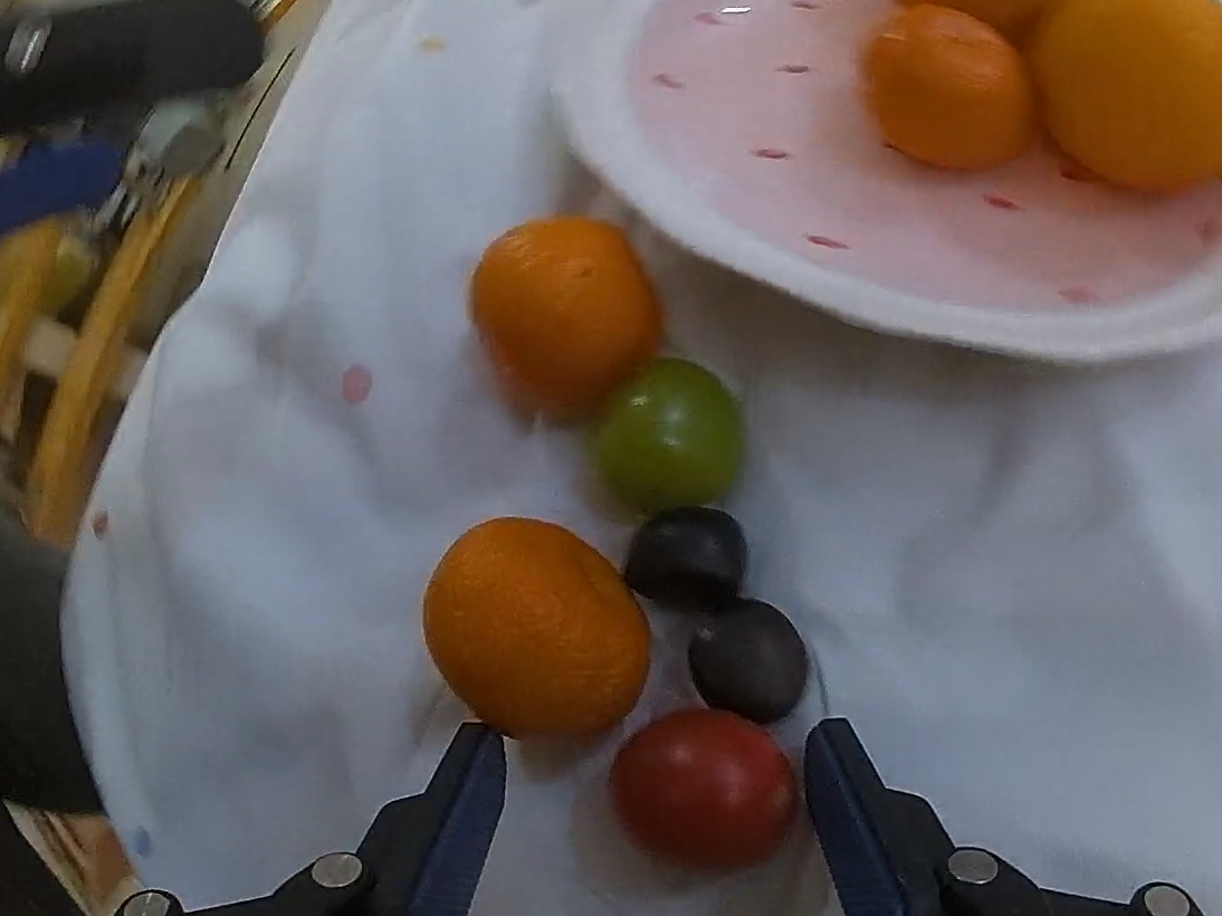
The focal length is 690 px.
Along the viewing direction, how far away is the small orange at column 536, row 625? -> Estimated at 11.2cm.
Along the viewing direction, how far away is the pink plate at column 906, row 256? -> Estimated at 13.5cm.
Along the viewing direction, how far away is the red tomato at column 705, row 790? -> Estimated at 10.4cm.
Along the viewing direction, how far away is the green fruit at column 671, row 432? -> Estimated at 12.7cm.
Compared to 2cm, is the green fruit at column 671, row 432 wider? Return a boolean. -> true
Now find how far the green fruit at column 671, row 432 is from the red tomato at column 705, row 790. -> Estimated: 6.4cm.
